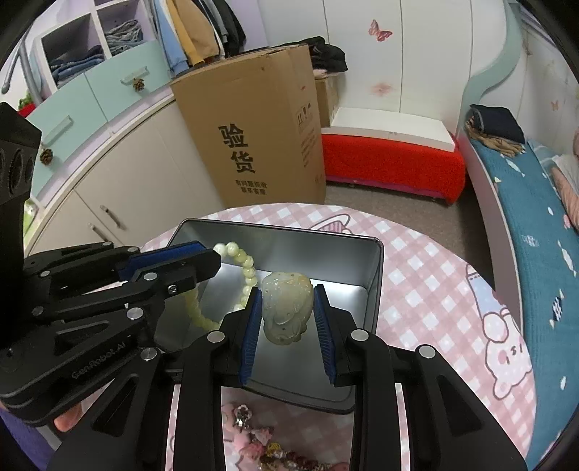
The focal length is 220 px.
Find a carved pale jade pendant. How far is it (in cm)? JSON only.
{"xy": [288, 306], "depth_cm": 11.6}
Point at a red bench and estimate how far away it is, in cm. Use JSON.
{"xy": [391, 159], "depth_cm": 95.9}
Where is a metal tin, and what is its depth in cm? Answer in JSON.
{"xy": [375, 290], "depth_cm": 11.0}
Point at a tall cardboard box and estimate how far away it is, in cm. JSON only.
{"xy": [261, 134], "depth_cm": 69.9}
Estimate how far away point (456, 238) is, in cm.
92.0
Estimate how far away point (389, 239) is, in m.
0.195
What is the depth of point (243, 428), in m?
0.121
